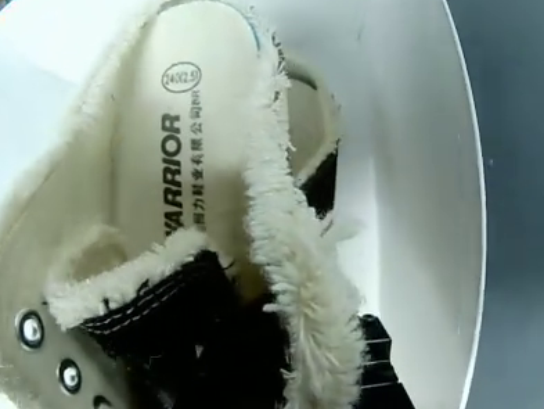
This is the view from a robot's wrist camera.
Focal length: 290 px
Query: closer to camera: the spot at column 417, row 143 or the spot at column 489, row 193?
Result: the spot at column 417, row 143
Query: Order the box at column 421, row 151 and the spot at column 65, row 83 by distance to the camera: which is closest?
Result: the box at column 421, row 151
Query: Between the box at column 421, row 151 and the spot at column 75, row 68, what's the distance, in inches?
Result: about 11.4 inches
Query: Quick one: how much further out is the spot at column 353, row 271 than the spot at column 409, row 114, in inches?
Result: about 3.3 inches
Query: i need the depth for the spot at column 487, row 169
I need it in inches.
Result: about 7.3 inches
Query: i need the depth for the spot at column 75, row 68
I need it in inches.
Result: about 8.3 inches
Query: distance from the spot at column 417, row 143 to the spot at column 409, row 114, in inches?
Result: about 0.6 inches
